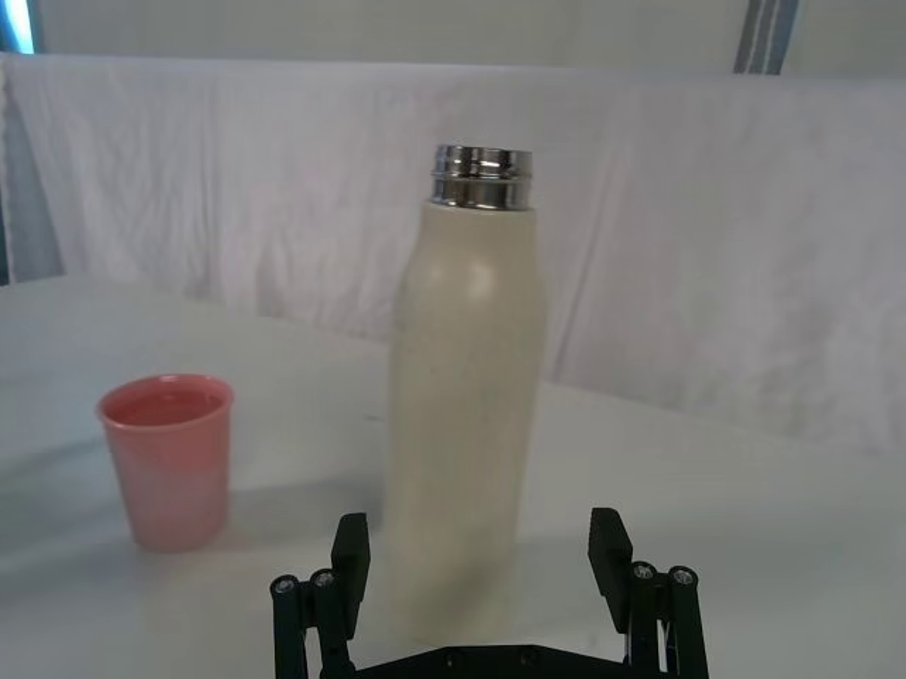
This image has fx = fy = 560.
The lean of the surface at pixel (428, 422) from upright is 0°.
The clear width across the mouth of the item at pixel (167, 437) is 6.1cm.
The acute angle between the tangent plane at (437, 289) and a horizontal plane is 69°.
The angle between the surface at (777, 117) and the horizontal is 88°.
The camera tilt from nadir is 71°.
